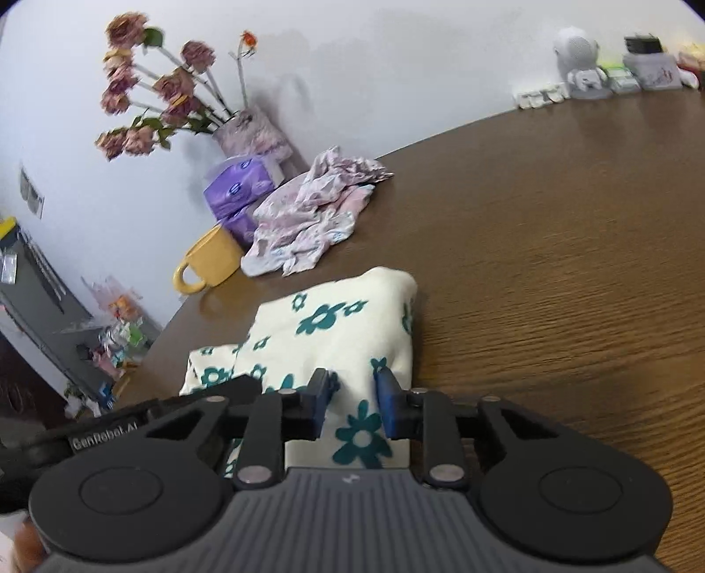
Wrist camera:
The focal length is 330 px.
Operator: Check if the surface at (140, 161) is closer to camera than the surface at (594, 316). True or false?
Robot: False.
Operator: How much extra distance from the camera does the surface at (469, 104) have compared with the surface at (553, 387)? Report lengths in inches.
Robot: About 15.3 in.
Operator: At what distance from the camera does the surface at (588, 135) appear? Report lengths in inches.
Robot: About 11.5 in.
Operator: What's the as-the-crow-flies distance from the surface at (469, 104) to the surface at (140, 161)? Report lengths in inches.
Robot: About 39.7 in.
Operator: What's the depth to the surface at (534, 98)? Report lengths in inches.
Robot: About 17.3 in.
